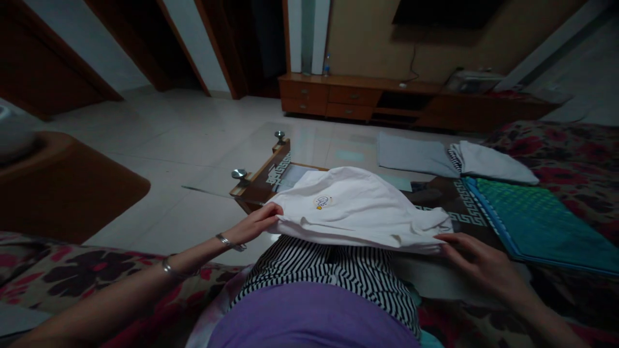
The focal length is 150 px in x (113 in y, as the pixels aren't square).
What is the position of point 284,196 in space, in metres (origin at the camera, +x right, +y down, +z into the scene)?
(-0.082, 0.068, 0.445)

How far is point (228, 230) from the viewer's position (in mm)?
273

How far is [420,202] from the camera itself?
31.36 inches

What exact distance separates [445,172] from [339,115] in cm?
145.5

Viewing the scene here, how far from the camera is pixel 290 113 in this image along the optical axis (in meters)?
1.799

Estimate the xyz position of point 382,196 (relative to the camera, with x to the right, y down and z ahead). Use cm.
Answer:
(20.4, 6.6, 43.8)

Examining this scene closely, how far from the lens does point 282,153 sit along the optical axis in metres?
0.820

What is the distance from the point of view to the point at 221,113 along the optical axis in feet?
6.589

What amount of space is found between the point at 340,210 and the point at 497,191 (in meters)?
0.576

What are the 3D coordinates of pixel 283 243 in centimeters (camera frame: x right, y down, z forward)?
(-7.4, 22.1, 38.8)

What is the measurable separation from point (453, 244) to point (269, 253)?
1.244 ft

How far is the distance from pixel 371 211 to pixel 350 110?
1.684 meters

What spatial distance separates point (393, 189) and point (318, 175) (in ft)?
0.775

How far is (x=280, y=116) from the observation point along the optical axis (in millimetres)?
1955

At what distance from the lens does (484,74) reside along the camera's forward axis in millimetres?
1288

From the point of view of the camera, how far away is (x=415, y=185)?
0.806 m

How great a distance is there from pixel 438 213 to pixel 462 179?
317 mm

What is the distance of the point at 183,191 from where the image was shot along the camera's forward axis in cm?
101.0
